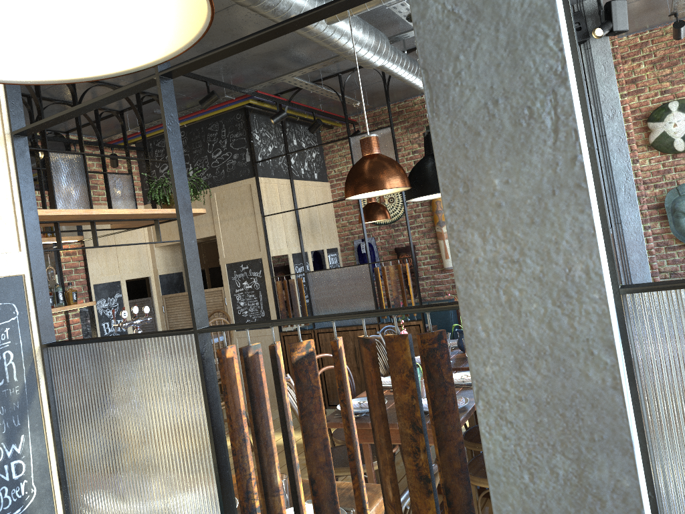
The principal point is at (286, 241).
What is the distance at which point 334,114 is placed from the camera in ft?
23.3

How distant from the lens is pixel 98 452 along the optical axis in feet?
5.64

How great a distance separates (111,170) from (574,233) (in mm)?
6543

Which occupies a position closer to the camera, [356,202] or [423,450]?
[423,450]

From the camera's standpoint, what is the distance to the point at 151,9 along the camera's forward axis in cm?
78

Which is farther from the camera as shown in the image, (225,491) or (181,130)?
(181,130)

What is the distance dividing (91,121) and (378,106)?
11.7 ft

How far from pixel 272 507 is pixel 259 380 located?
0.30m

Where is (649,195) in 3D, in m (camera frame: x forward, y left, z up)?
(6.03, -3.71, 0.48)

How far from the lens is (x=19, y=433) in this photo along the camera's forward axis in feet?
5.65

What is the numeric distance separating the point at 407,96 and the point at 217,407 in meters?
6.27

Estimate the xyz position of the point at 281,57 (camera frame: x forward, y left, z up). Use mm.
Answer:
(5135, 44, 1601)

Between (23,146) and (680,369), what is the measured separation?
5.90ft

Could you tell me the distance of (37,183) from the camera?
603 cm

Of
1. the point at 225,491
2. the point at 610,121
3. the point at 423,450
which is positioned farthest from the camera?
the point at 610,121

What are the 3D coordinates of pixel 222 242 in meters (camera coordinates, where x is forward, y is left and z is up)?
(6.66, 0.72, -0.01)

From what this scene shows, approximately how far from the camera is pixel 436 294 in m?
7.23

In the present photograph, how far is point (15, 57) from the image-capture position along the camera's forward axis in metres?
0.79

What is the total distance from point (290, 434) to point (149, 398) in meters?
0.44

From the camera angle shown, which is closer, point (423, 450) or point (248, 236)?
point (423, 450)

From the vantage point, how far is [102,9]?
81 centimetres

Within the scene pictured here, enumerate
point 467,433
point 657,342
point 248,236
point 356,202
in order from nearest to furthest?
point 657,342
point 467,433
point 248,236
point 356,202

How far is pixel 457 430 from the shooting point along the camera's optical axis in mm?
1192
